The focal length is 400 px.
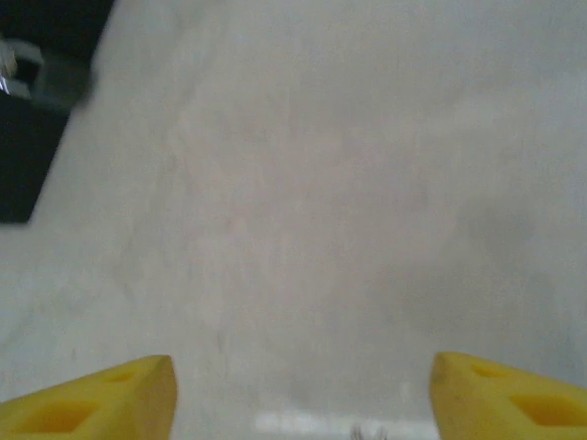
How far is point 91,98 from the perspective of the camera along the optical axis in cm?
26.8

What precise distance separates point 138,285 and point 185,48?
14.7 centimetres

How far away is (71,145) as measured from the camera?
277 mm

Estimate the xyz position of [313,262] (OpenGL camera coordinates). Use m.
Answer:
(0.010, -0.021, -0.196)

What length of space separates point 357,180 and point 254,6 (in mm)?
113

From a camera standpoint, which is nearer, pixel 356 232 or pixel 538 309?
pixel 538 309

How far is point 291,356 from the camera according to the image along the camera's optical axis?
201 millimetres

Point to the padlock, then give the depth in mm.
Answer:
(2, 59), 217 mm

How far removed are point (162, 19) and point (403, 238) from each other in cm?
19.4

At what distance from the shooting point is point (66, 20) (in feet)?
0.787

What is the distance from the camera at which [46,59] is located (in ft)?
0.767

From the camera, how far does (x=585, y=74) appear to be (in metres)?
0.149

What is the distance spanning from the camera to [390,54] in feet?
0.595

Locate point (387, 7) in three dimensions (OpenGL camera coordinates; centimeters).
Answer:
(4.3, 9.8, -18.2)

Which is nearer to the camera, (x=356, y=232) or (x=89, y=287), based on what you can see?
(x=356, y=232)

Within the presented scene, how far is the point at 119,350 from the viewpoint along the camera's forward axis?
0.255 meters

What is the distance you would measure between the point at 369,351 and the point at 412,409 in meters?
0.031

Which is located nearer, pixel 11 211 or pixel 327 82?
pixel 327 82
